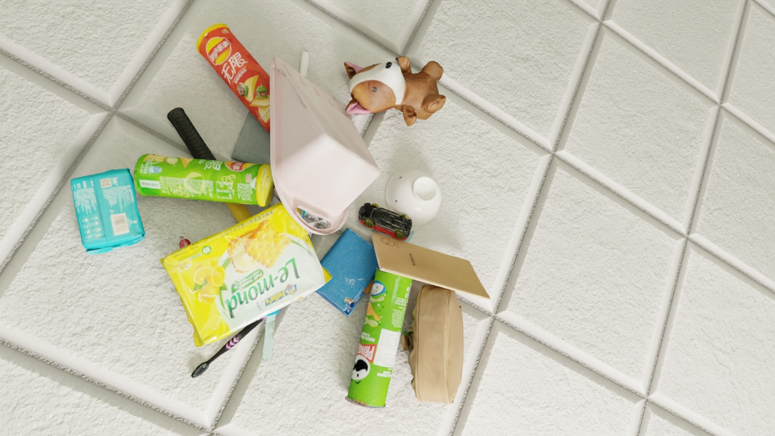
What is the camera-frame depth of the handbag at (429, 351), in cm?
99.5
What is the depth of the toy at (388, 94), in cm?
108.3
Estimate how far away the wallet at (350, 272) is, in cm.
101.3
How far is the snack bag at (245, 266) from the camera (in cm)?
90.7
